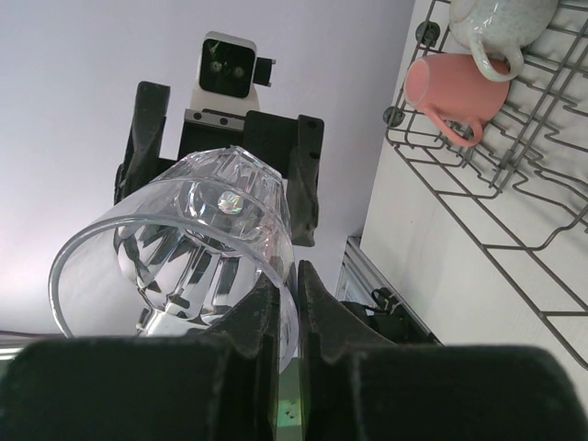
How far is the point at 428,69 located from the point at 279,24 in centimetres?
38.2

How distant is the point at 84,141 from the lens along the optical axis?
0.698 metres

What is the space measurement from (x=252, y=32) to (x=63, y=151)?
0.434 meters

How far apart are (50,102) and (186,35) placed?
0.930ft

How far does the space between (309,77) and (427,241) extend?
0.407m

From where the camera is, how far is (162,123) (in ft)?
0.780

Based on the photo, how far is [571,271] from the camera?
358 millimetres

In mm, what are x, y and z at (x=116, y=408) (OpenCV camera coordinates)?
(-15, 16, 30)

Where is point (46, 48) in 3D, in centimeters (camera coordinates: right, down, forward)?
(-44.2, -30.4, 62.7)

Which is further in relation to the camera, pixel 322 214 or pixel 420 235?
pixel 322 214

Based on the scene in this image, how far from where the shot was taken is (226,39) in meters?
0.275

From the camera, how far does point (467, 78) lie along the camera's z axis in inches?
16.72

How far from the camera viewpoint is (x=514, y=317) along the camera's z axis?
1.386 feet

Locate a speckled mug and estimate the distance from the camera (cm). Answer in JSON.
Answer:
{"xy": [502, 24], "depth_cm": 37.1}

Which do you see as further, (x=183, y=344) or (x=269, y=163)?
(x=269, y=163)

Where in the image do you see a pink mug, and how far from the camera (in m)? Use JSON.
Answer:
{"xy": [450, 87], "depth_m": 0.426}

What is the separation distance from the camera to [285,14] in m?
0.683

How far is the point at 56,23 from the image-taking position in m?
0.616

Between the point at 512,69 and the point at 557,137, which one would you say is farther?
the point at 512,69
